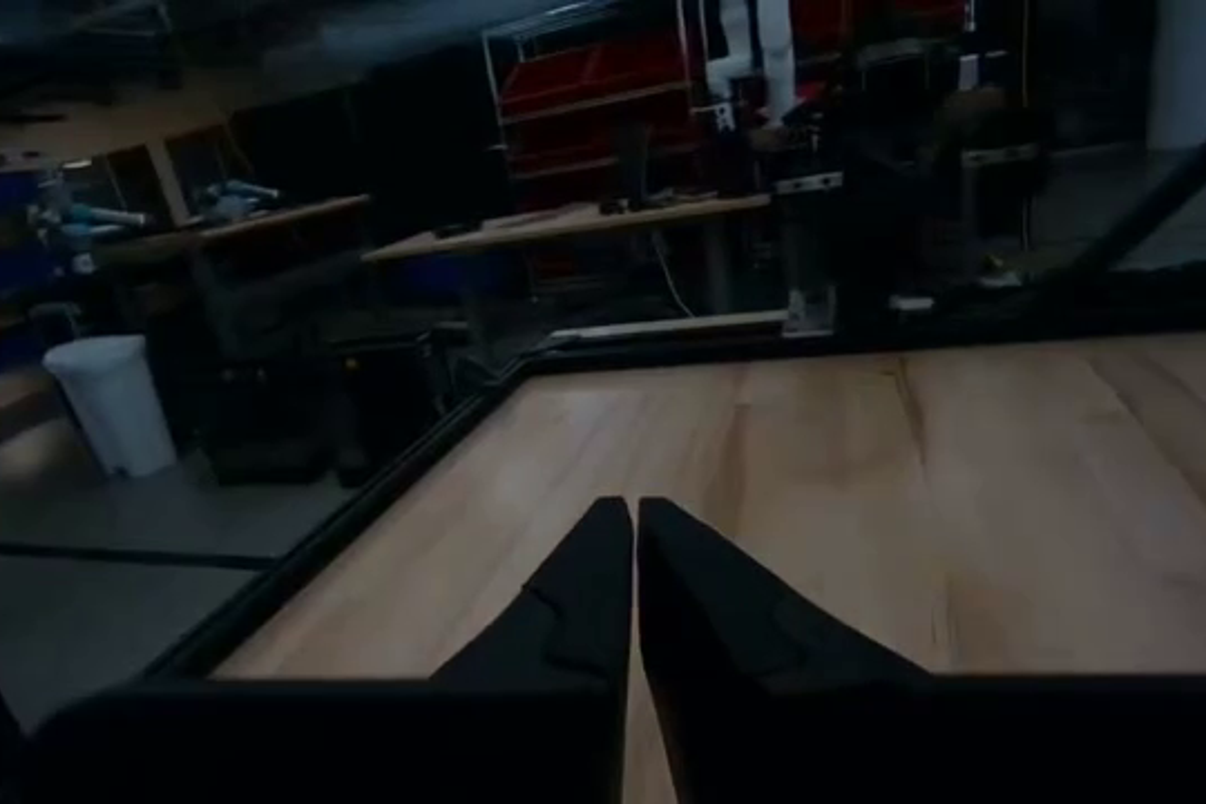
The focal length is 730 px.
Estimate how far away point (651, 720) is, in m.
0.319
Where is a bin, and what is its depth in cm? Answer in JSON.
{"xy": [94, 365], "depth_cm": 309.5}
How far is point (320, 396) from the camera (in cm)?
278.5
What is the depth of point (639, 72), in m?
3.490
